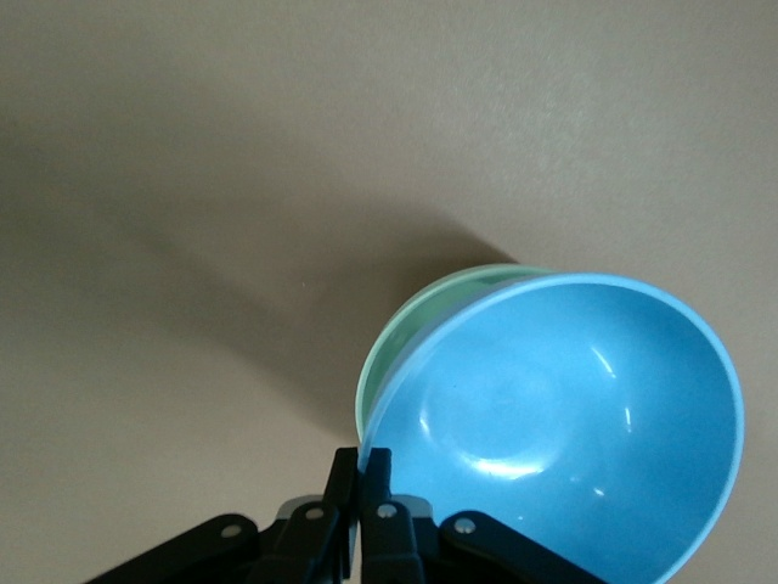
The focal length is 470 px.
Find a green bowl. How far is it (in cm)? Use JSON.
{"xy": [450, 291], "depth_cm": 21.0}
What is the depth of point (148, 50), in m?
0.207
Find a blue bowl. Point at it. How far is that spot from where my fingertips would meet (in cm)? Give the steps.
Where the fingertips would meet: at (363, 475), depth ≈ 16.4 cm
Blue bowl: at (565, 406), depth ≈ 18.3 cm
Ahead = object depth − fingertip depth = 18.3 − 16.4 = 1.9 cm
Right of the fingertips ≈ 7.8 cm
Down from the fingertips ≈ -1.9 cm
Total distance = √(ahead² + right² + down²) = √(1.9² + 7.8² + (-1.9)²) = 8.2 cm
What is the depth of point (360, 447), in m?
0.148
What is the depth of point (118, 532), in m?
0.290
